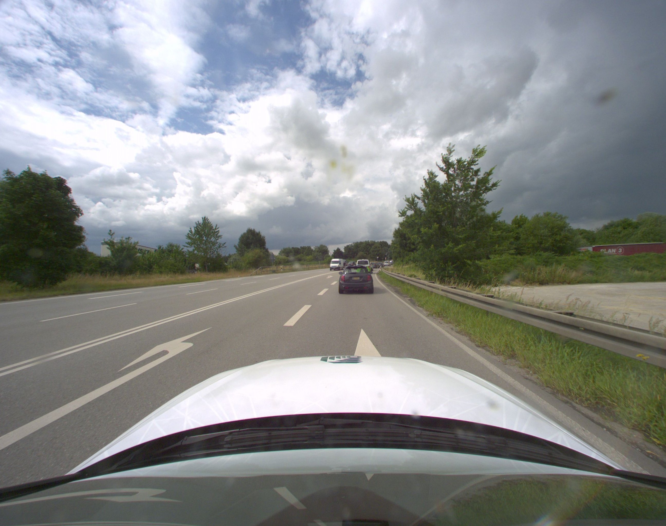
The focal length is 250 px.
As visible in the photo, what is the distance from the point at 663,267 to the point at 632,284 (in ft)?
30.9

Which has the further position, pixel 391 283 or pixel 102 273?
pixel 102 273

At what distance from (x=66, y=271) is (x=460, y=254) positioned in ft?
88.7

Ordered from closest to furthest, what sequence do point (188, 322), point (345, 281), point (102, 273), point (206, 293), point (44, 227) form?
point (188, 322) → point (345, 281) → point (206, 293) → point (44, 227) → point (102, 273)

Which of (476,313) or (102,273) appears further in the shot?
(102,273)

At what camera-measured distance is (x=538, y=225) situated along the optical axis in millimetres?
42008

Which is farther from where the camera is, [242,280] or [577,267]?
[577,267]

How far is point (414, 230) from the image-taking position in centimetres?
1480

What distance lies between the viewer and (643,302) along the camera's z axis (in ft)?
54.8

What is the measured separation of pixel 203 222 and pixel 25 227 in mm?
23923

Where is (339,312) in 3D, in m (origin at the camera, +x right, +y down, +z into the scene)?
(0.05, 1.55, 7.67)

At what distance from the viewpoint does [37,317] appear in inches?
303

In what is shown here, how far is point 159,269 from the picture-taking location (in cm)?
3393

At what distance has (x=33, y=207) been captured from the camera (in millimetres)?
16543

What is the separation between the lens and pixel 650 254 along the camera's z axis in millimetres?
33660

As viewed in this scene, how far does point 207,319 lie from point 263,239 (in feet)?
239

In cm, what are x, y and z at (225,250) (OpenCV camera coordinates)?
(-1901, -186, 4238)

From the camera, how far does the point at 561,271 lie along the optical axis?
1228 inches

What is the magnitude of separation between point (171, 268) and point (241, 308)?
3274cm

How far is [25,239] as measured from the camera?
54.6 ft

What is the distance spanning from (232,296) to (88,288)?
46.1 ft

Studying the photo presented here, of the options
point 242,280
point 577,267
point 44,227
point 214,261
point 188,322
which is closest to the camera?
point 188,322

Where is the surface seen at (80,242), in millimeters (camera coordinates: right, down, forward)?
(-19691, -1477, 19092)
